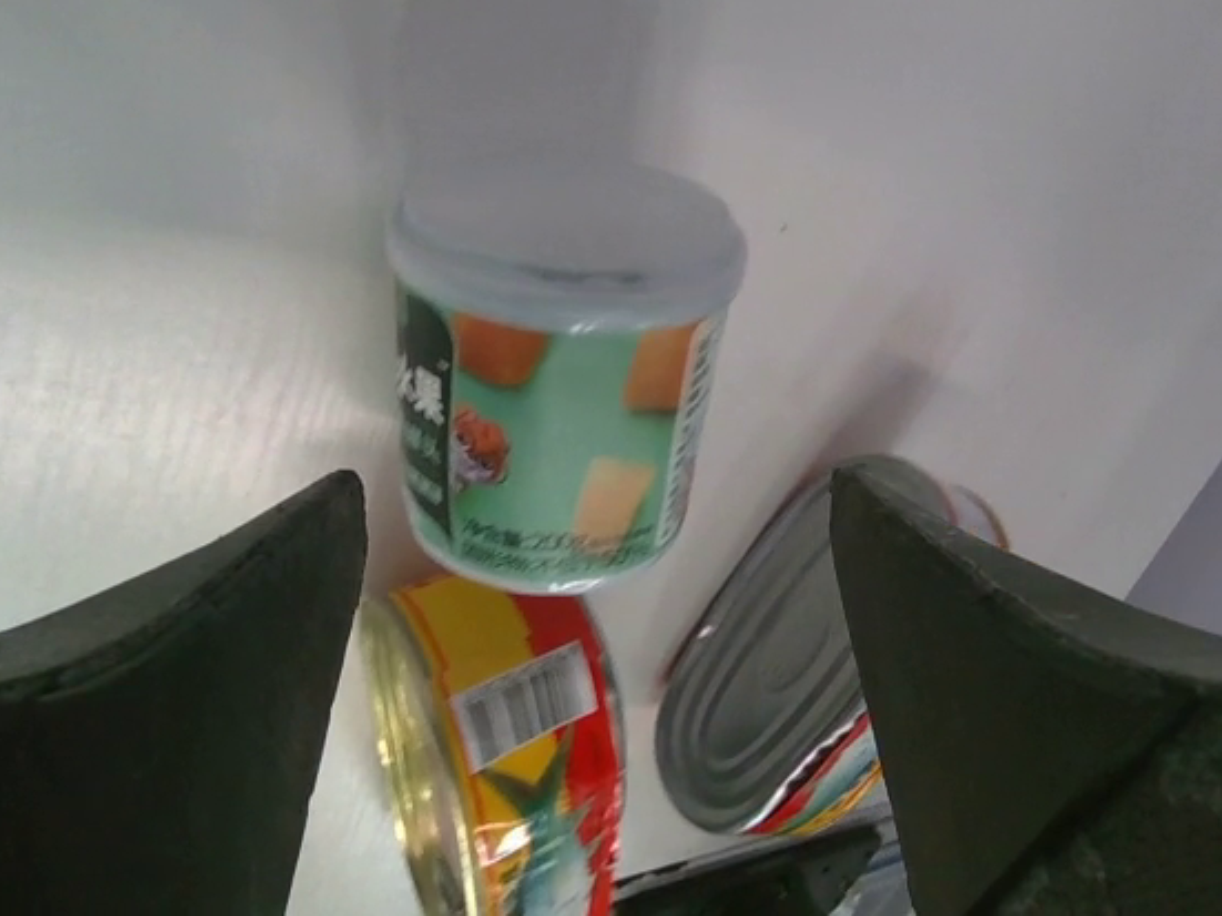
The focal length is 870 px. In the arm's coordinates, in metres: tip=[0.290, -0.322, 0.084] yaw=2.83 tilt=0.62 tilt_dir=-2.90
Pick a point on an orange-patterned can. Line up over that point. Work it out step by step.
Orange-patterned can: at (495, 688)
Going straight down, the gripper lands at: (571, 467)
Offset right in the picture ≈ -0.016 m
Offset up in the picture ≈ -0.062 m
Picture right, in the arm's axes = (cos(yaw), sin(yaw)) = (cos(2.83), sin(2.83)) = (-0.952, 0.307)
Picture up, in the arm's axes = (-sin(yaw), cos(yaw)) = (-0.307, -0.952)
Move = offset right · picture right + offset up · picture up = -0.016 · (-0.952, 0.307) + (-0.062) · (-0.307, -0.952) = (0.034, 0.054) m
New position = tip + move = (0.290, -0.322) + (0.034, 0.054) = (0.324, -0.268) m
Distance to move = √(0.034² + 0.054²) = 0.064 m
Lined up before the move (within 0.02 m)? 0.064 ≥ 0.02, so no
